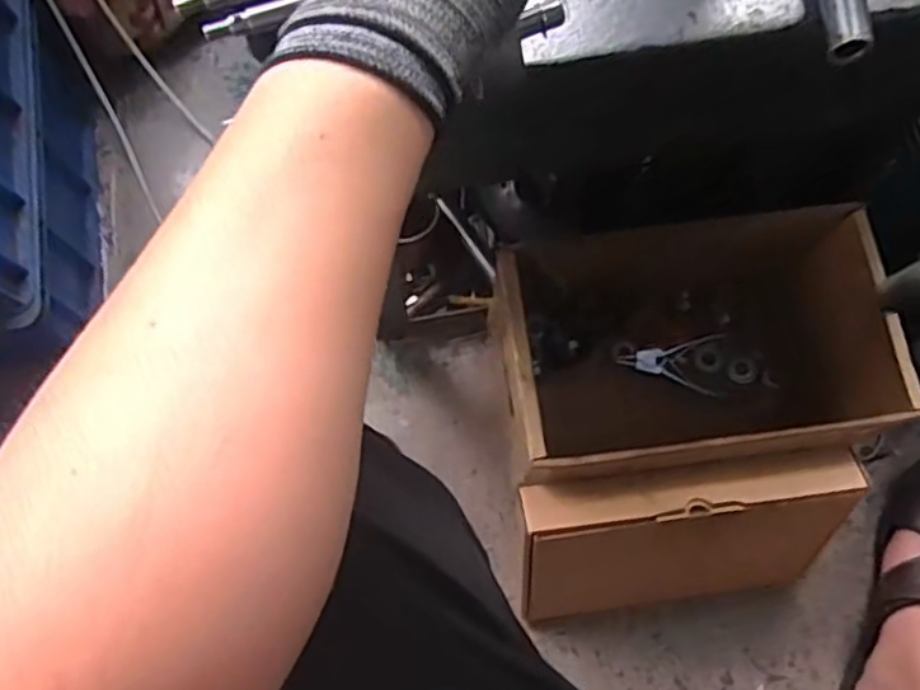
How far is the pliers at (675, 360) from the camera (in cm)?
78.8
